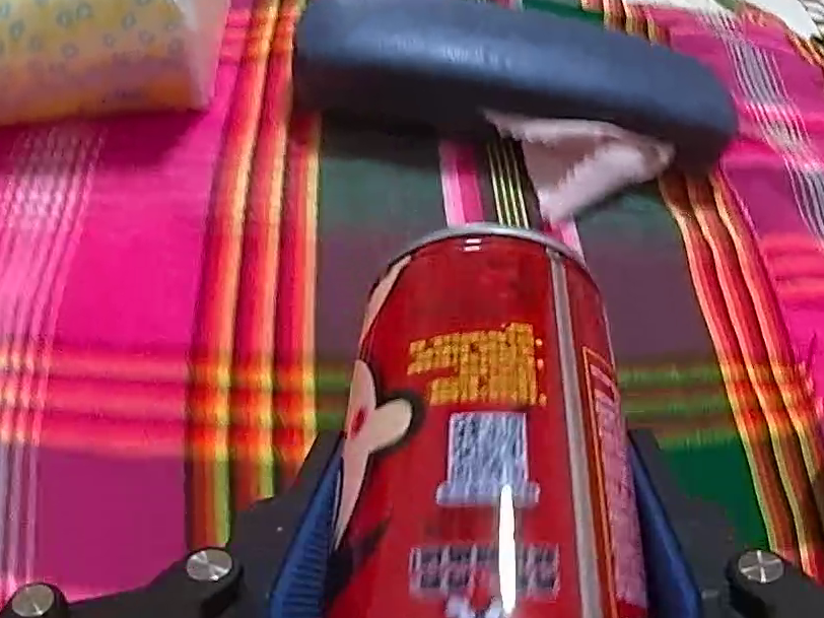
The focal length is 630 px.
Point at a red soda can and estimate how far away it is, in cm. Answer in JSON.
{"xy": [488, 604], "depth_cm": 7.3}
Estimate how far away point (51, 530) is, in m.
0.11
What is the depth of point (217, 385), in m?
0.13
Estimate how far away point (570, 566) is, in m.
0.08
